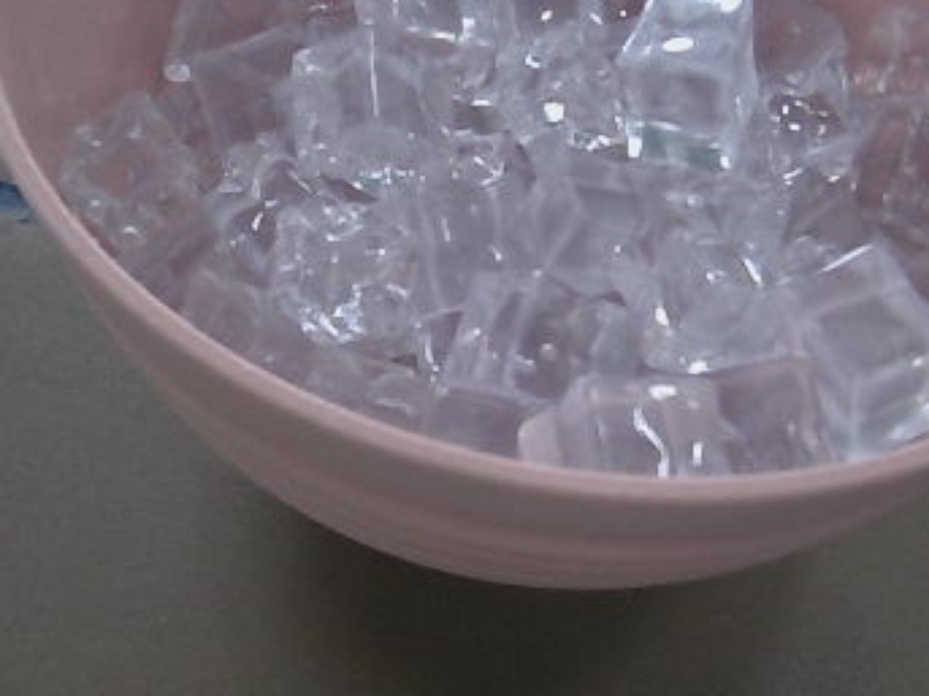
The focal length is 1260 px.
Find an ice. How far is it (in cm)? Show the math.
Location: (686, 71)
Edge pixels: (621, 81), (754, 81)
Apparent span = 754 - 621 = 133 px
Actual span ≈ 2.4 cm
Depth = focal length * actual span / apparent span = 1260 * 2.4 / 133 = 22.7 cm
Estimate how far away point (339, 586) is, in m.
0.247
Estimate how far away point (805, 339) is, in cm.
19.8
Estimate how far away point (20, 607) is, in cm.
23.8
